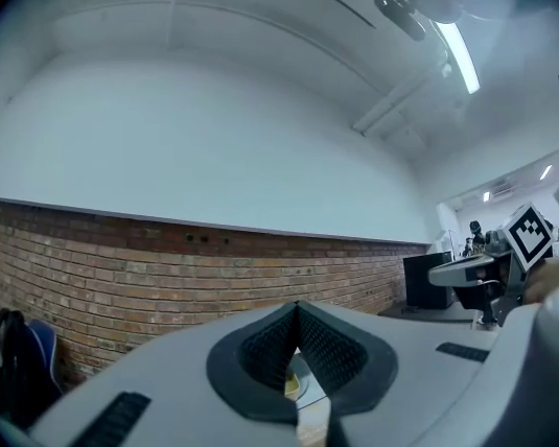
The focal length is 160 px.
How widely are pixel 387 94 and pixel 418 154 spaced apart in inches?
83.30

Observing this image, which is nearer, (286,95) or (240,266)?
(240,266)

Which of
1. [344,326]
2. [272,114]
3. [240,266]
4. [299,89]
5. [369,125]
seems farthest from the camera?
[369,125]

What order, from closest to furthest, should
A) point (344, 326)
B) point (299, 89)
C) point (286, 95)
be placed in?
point (344, 326) < point (286, 95) < point (299, 89)

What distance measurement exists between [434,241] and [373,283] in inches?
81.77

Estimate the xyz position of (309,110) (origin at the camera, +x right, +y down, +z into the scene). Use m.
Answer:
(0.296, -1.179, 1.418)

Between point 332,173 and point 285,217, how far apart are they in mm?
650

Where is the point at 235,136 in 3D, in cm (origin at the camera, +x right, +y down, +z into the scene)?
(-28.8, -56.2, 93.8)

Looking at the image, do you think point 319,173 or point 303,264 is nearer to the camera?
point 303,264

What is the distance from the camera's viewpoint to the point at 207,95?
932 millimetres

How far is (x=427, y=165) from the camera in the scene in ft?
7.719

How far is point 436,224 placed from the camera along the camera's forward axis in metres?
2.127

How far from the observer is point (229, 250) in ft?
2.842

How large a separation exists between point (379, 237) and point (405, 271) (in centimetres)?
45.8

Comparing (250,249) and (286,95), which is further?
(286,95)

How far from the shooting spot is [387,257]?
1.512 metres

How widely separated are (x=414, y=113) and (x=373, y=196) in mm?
1880

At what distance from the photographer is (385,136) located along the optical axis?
2.204 meters

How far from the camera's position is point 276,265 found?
0.955 metres

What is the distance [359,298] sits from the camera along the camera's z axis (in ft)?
3.854

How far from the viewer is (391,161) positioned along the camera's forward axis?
81.28 inches

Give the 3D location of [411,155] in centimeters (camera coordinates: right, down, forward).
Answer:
(271.8, -146.4, 252.9)

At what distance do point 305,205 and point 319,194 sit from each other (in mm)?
165
